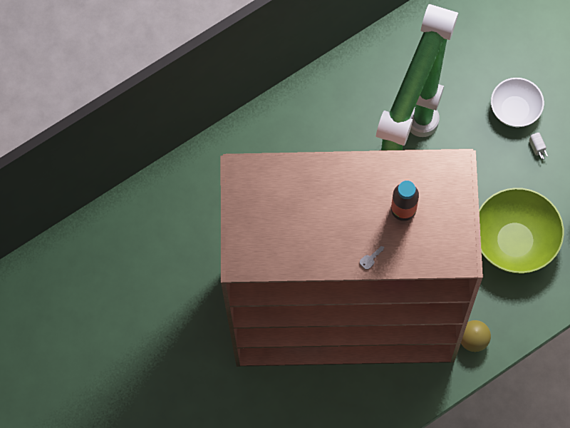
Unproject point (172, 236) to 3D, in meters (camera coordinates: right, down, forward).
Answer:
(-0.245, 0.049, 3.592)

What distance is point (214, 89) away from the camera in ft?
11.53

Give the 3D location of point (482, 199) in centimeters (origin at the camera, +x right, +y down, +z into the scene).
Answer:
(43.2, -3.2, 360.9)

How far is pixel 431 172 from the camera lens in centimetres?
297.0

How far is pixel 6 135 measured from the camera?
15.414 feet

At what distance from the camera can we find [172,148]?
3647mm

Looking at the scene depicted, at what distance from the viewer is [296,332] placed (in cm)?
335.1

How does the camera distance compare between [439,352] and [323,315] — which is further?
[439,352]

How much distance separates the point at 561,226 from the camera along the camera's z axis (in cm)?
351.2

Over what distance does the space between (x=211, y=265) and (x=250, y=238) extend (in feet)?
2.12

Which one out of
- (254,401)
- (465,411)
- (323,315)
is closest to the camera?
(323,315)

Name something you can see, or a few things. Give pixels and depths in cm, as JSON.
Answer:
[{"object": "ball", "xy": [476, 336], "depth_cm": 344.0}, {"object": "bowl", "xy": [519, 230], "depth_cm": 357.9}]

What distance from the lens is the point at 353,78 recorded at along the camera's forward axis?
3708 mm

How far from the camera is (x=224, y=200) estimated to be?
2.96m

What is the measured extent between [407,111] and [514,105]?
510 millimetres

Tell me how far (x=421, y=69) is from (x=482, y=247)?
0.50 metres

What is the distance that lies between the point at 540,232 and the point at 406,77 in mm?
554

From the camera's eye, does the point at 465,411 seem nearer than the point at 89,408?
No
